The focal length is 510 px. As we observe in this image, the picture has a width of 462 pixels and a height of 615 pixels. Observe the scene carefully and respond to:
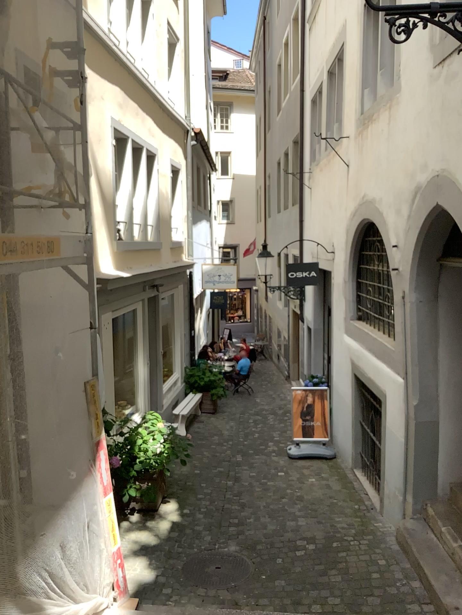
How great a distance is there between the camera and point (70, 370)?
11.2ft

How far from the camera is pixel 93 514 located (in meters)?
3.74

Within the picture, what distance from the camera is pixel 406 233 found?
15.6 ft

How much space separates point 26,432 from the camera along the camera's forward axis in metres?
2.62

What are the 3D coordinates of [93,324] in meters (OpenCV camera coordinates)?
(-1.08, 0.15, 4.00)

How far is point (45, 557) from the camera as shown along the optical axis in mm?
2869

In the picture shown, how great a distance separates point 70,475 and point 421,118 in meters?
4.05

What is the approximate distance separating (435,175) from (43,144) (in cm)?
312

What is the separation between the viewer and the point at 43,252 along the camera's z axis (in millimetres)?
2883

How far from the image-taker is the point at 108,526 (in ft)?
13.6

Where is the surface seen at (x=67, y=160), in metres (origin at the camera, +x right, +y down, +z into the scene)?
(-1.04, -0.92, 3.22)

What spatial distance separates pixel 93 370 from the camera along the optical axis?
402 cm

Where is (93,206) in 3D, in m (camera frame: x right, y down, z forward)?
(-1.05, -0.76, 3.89)

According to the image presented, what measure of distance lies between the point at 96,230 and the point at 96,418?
1.48m

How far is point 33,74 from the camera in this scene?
2.80 meters

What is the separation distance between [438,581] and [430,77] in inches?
165
